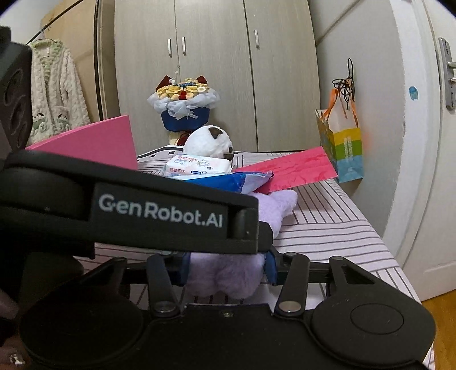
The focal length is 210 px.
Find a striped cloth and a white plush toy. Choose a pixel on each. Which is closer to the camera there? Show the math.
Striped cloth: pixel (327, 225), depth ~ 19.7 cm
White plush toy: pixel (211, 141), depth ~ 29.3 cm
Compare the depths: 19.7 < 29.3
Answer: striped cloth
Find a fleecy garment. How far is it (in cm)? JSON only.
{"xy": [59, 108], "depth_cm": 82.5}
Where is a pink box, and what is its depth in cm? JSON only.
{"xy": [103, 141], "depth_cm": 28.0}
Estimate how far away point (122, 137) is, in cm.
33.6
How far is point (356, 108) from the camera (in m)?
0.625
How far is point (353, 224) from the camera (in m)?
0.192
